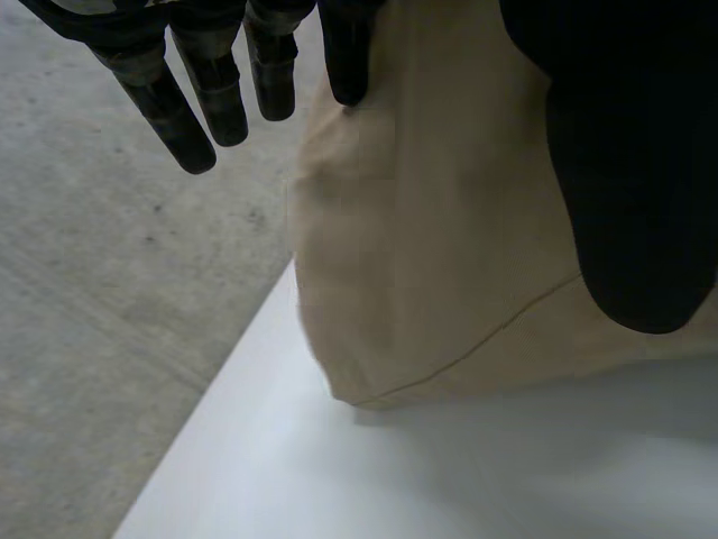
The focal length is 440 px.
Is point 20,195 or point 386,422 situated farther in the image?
point 20,195

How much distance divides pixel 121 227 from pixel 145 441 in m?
0.235

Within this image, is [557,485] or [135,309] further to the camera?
[135,309]

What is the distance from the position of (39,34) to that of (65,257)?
0.253 meters

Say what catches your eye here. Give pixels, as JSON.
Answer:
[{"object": "beige garment", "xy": [438, 248]}]

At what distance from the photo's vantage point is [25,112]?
455 millimetres

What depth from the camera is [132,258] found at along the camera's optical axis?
0.490m

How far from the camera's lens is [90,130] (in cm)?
48.9

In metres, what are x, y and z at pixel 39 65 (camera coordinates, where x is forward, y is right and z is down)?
(0.473, -0.347, -0.225)

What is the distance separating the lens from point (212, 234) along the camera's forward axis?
553 millimetres

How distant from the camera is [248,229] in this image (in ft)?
1.915

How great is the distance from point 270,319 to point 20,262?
25.0 cm

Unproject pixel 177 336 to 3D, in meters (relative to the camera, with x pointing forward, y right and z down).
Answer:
(0.503, -0.209, 0.072)

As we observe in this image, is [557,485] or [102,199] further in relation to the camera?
[102,199]

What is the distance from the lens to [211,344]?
525mm

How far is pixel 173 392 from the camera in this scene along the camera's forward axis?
488 millimetres

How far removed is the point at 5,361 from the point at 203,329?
0.186 meters

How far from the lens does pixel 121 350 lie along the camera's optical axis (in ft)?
1.525
